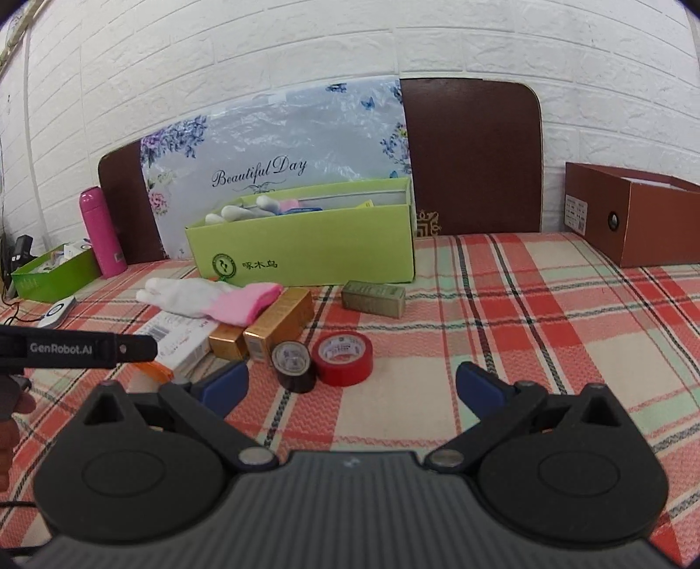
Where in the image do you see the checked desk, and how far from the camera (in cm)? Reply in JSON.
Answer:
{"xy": [524, 328], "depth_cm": 26.0}

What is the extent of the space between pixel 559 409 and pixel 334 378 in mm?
178

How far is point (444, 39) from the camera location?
1.241ft

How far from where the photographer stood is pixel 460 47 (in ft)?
1.246

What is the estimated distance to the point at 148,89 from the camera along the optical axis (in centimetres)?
46.1

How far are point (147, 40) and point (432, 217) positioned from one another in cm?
65.6

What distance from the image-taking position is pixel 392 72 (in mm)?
417

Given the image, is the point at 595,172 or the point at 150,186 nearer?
the point at 595,172

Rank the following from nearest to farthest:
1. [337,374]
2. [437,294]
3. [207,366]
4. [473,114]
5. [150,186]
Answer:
[337,374], [207,366], [437,294], [473,114], [150,186]

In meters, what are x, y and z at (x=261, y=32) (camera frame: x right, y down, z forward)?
(-0.146, -0.413, 0.405)

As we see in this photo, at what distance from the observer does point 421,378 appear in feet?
0.758

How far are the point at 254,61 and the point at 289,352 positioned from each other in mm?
472

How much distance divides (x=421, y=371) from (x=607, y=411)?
17.9 centimetres

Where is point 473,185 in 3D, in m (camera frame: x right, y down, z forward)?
(0.185, -0.147, 0.452)

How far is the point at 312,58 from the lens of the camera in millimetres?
421

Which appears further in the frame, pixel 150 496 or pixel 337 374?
pixel 337 374

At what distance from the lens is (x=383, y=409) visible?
210 mm

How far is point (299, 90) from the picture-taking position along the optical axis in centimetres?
43.4
